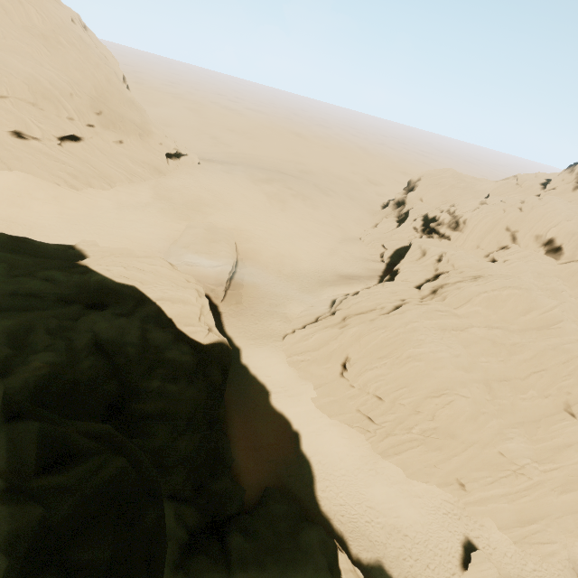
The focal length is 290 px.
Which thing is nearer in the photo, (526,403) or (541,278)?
(526,403)

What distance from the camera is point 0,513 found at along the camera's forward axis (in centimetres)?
371

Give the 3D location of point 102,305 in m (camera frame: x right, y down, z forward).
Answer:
(-11.91, 1.07, 18.45)

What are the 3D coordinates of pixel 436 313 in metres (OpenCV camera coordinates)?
(14.21, 2.39, 27.81)

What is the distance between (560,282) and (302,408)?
114ft

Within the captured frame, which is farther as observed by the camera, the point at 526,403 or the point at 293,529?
the point at 526,403

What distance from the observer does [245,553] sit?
17.9 m

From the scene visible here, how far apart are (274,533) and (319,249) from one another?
3991 centimetres

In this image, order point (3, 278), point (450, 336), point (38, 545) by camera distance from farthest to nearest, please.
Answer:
1. point (450, 336)
2. point (3, 278)
3. point (38, 545)

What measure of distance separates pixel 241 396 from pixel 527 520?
90.2 ft

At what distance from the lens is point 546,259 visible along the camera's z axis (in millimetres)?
37875

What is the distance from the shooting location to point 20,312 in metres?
15.1

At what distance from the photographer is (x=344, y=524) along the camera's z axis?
23.1 metres

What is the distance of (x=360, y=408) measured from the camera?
26.8 m

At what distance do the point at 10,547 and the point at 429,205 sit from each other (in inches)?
2896

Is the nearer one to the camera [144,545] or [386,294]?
[144,545]

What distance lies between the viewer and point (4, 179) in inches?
1388

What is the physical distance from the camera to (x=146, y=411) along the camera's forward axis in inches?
655

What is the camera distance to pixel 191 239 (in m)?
35.3

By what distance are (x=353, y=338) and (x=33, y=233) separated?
39.0 meters

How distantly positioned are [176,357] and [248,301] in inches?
770

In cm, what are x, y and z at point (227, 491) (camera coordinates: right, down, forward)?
(-439, 1440, 2053)

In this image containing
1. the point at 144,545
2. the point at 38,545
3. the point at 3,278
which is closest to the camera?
the point at 38,545
